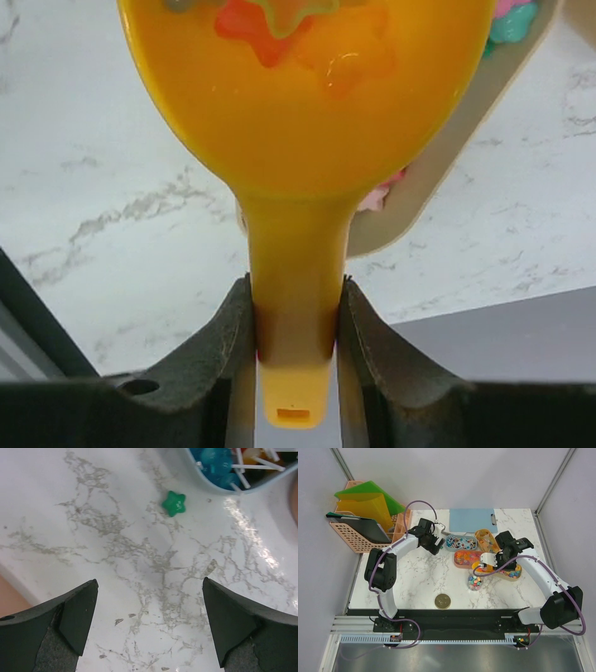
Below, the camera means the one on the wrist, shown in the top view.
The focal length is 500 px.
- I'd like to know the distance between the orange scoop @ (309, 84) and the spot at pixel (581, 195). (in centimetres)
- 33.6 cm
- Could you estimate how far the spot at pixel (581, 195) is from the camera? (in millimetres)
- 358 mm
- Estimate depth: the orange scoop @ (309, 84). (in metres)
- 0.093 m
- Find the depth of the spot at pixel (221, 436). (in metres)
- 0.073 m
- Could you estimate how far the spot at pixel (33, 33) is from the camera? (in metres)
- 0.210 m
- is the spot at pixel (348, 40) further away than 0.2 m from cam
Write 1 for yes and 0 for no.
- 0
